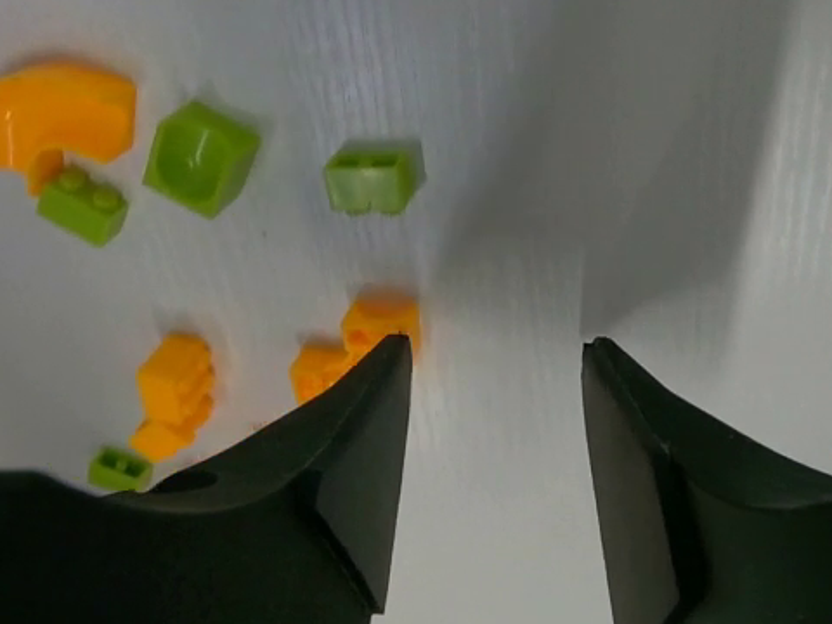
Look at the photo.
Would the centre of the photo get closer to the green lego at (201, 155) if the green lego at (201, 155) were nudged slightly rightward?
yes

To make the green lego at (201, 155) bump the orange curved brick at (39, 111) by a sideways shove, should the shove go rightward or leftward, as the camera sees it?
leftward

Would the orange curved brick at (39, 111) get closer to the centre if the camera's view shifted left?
yes

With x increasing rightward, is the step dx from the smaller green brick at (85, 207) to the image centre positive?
yes

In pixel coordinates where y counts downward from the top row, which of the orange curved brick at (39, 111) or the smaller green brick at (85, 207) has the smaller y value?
the orange curved brick

